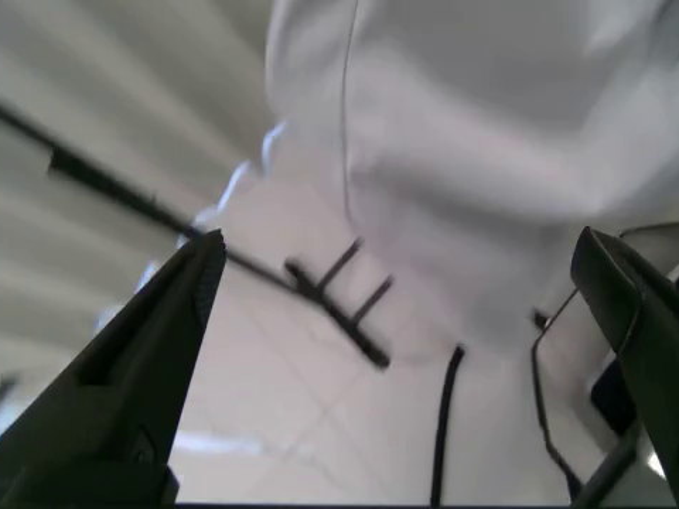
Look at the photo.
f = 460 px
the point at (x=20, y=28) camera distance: 983 mm
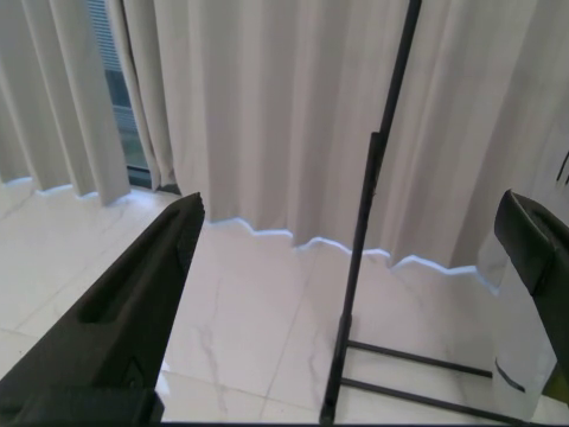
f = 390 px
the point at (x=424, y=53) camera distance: 1230 mm
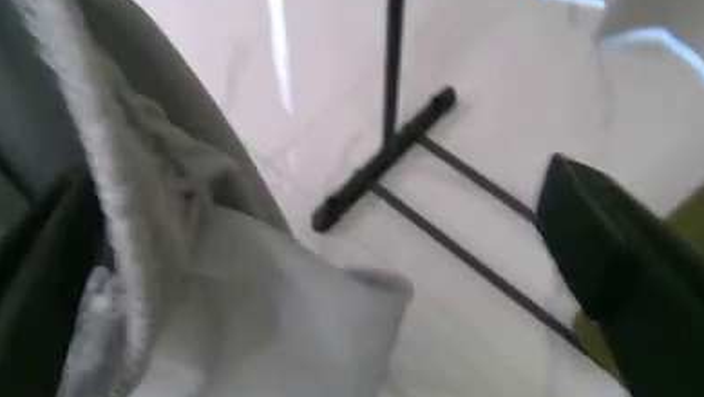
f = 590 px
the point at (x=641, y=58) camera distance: 1319 mm
